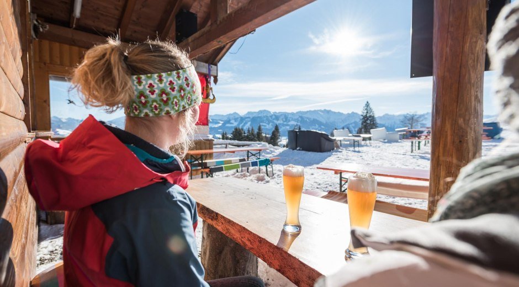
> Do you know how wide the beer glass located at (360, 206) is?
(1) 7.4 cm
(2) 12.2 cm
(1) 7.4 cm
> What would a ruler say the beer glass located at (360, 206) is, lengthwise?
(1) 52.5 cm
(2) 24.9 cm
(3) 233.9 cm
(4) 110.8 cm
(2) 24.9 cm
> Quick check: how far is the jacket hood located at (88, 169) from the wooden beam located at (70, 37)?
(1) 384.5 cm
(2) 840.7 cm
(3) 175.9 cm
(1) 384.5 cm
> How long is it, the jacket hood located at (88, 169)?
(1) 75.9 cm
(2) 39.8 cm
(2) 39.8 cm
